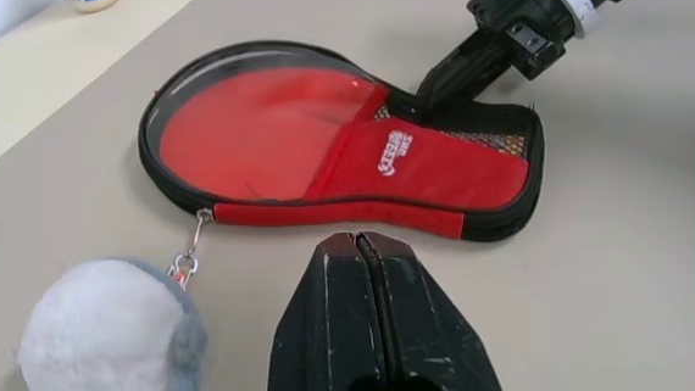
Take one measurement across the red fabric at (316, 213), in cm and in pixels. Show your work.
Real size ≈ 14.3 cm
Edge pixels: (215, 207), (462, 222)
Apparent size = √((462 - 215)² + (222 - 207)²) = 247 px
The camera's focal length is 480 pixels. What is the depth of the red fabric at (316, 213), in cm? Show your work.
Depth = focal length · real size / apparent size = 480 · 14.3 / 247 = 27.8 cm
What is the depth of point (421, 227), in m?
0.279
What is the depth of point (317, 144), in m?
0.325
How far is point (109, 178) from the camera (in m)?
0.338
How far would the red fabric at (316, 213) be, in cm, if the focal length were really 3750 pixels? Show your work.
Depth = focal length · real size / apparent size = 3750 · 14.3 / 247 = 217.1 cm
